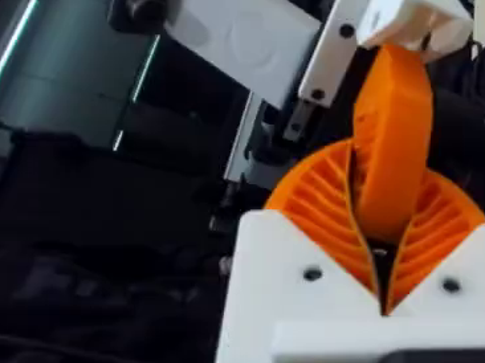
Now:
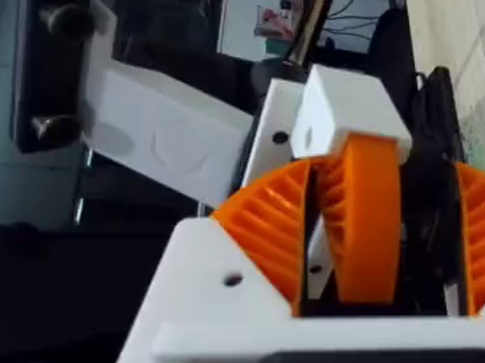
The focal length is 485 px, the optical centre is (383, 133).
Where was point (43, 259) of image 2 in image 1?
[84, 169]
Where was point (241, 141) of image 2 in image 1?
[312, 44]
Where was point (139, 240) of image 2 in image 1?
[173, 170]
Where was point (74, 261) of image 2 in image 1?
[112, 177]
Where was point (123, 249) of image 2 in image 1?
[157, 175]
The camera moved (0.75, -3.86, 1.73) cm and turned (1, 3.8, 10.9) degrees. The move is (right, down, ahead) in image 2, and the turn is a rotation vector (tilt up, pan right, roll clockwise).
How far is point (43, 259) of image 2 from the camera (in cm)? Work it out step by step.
In image 1: (84, 169)
Lens distortion: small
With the camera's turn undone = (84, 169) rotated by (-1, -3.8, -10.9) degrees = (51, 241)
Parallax in y = 241 - 259 = -18 px
Pixels from centre = 241 - 133 = 108 px
Depth = (focal length * move down - pixels from centre * move ahead) / parallax = (485 * (-3.86) - 108 * 1.73) / (-18) = (-1872.1 - 186.84) / (-18) = -2058.94 / (-18) = 114.4 cm
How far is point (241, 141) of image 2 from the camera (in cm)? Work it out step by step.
In image 1: (312, 44)
Lens distortion: small
With the camera's turn undone = (312, 44) rotated by (-1, -3.8, -10.9) degrees = (264, 70)
Parallax in y = 70 - 141 = -71 px
Pixels from centre = 70 - 133 = -63 px
Depth = (focal length * move down - pixels from centre * move ahead) / parallax = (485 * (-3.86) - (-63) * 1.73) / (-71) = (-1872.1 - (-108.99)) / (-71) = -1763.11 / (-71) = 24.8 cm
